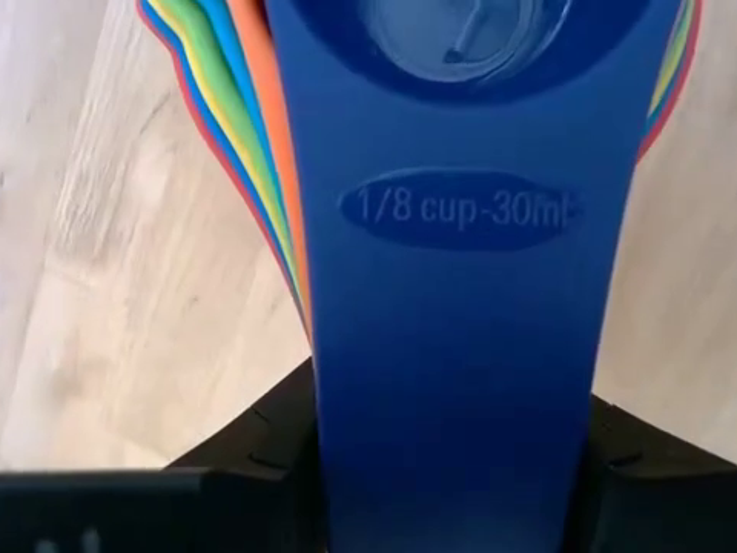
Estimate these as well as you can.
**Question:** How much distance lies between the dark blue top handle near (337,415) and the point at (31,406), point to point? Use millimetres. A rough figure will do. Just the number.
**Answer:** 222

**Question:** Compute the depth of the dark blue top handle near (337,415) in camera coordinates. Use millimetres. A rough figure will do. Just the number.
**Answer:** 64

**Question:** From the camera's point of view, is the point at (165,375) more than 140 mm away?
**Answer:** yes

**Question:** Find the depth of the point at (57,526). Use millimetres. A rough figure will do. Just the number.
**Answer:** 36

